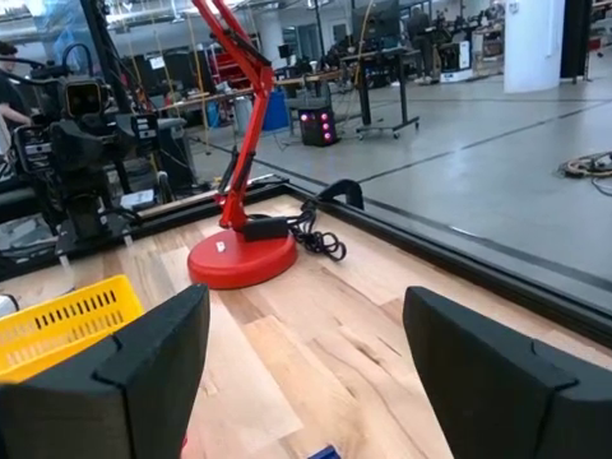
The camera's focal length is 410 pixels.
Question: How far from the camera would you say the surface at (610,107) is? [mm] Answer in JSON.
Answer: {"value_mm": 4178}

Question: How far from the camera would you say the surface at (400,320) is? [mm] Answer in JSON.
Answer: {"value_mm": 399}

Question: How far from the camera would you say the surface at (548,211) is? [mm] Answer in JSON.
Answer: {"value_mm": 2491}

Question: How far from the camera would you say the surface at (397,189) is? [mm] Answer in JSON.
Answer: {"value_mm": 3159}

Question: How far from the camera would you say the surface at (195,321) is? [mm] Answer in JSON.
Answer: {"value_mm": 89}

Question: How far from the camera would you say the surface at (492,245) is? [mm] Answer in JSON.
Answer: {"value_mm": 2192}

